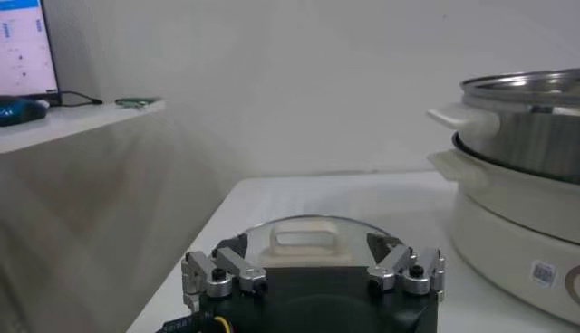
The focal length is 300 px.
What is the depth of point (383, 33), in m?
0.60
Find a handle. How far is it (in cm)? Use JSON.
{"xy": [476, 123], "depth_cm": 30.1}
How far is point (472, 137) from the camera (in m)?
0.33
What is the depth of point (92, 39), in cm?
68.0
